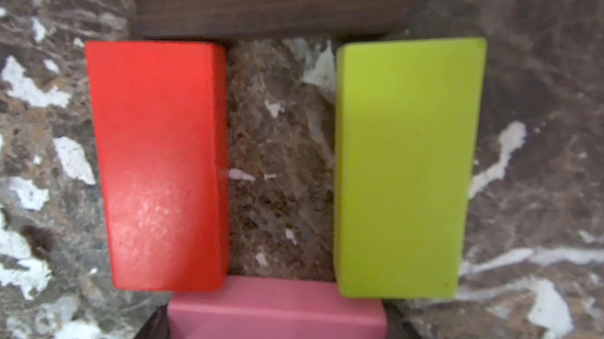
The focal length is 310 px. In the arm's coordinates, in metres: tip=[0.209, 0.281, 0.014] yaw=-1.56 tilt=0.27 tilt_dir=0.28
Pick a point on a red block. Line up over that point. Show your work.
Red block: at (159, 165)
Going straight down, the gripper lands at: (275, 323)
Gap right in the picture ≈ -0.027 m
Gap up in the picture ≈ 0.049 m
Picture right, in the arm's axes = (cos(yaw), sin(yaw)) = (cos(-1.56), sin(-1.56)) = (0.011, -1.000)
Picture up, in the arm's axes = (-sin(yaw), cos(yaw)) = (1.000, 0.011)
Move = gap right * picture right + gap up * picture up = -0.027 * (0.011, -1.000) + 0.049 * (1.000, 0.011) = (0.049, 0.028) m
New position = tip + move = (0.209, 0.281) + (0.049, 0.028) = (0.258, 0.309) m
Length of the move = sqrt(0.049^2 + 0.028^2) = 0.056 m
Lined up before moving (within 0.02 m)? 0.056 >= 0.02, so no
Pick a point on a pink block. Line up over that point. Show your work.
Pink block: at (275, 328)
Going straight down, the gripper lands at: (275, 323)
Gap right in the picture ≈ 0.001 m
Gap up in the picture ≈ 0.007 m
Picture right, in the arm's axes = (cos(yaw), sin(yaw)) = (cos(-1.56), sin(-1.56)) = (0.011, -1.000)
Picture up, in the arm's axes = (-sin(yaw), cos(yaw)) = (1.000, 0.011)
Move = gap right * picture right + gap up * picture up = 0.001 * (0.011, -1.000) + 0.007 * (1.000, 0.011) = (0.007, -0.001) m
New position = tip + move = (0.209, 0.281) + (0.007, -0.001) = (0.216, 0.280) m
Length of the move = sqrt(0.007^2 + (-0.001)^2) = 0.007 m
Lined up before moving (within 0.02 m)? 0.007 < 0.02, so yes
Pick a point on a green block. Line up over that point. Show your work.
Green block: at (405, 165)
Going straight down, the gripper lands at: (275, 323)
Gap right in the picture ≈ 0.031 m
Gap up in the picture ≈ 0.050 m
Picture right, in the arm's axes = (cos(yaw), sin(yaw)) = (cos(-1.56), sin(-1.56)) = (0.011, -1.000)
Picture up, in the arm's axes = (-sin(yaw), cos(yaw)) = (1.000, 0.011)
Move = gap right * picture right + gap up * picture up = 0.031 * (0.011, -1.000) + 0.050 * (1.000, 0.011) = (0.050, -0.030) m
New position = tip + move = (0.209, 0.281) + (0.050, -0.030) = (0.259, 0.251) m
Length of the move = sqrt(0.050^2 + (-0.030)^2) = 0.058 m
Lined up before moving (within 0.02 m)? 0.058 >= 0.02, so no
